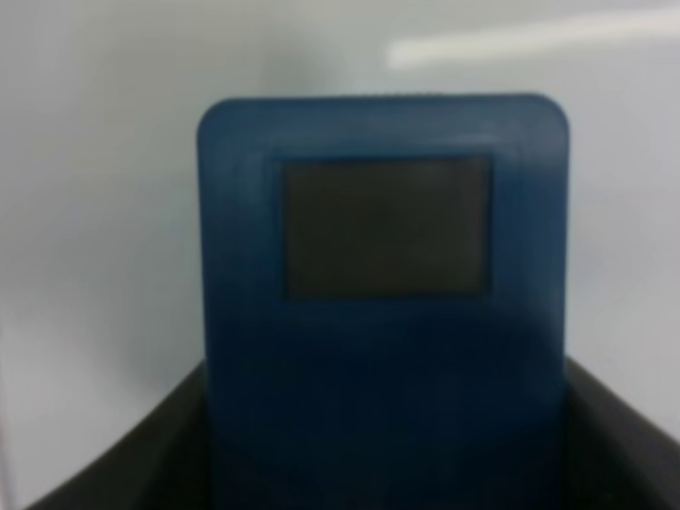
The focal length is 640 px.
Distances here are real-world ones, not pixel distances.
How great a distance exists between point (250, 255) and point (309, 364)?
0.67 inches

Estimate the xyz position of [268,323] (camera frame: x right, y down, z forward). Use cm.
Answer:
(-1.1, 0.9, 8.7)

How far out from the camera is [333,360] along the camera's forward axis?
0.288 ft

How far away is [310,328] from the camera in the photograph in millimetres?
87

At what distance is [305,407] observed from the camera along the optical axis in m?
0.089

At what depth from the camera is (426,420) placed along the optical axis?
89 millimetres

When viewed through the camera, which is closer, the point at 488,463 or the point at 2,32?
the point at 488,463

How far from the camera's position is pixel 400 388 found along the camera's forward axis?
8.8 cm

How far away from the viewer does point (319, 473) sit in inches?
3.54

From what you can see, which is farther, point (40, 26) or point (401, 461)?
point (40, 26)

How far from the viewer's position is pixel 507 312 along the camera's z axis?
8.7cm

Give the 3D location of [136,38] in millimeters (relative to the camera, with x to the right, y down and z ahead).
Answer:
(-56, -59, 173)

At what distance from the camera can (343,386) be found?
0.088 m

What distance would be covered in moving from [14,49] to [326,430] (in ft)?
0.496

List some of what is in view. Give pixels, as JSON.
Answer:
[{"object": "eraser", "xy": [384, 308]}]
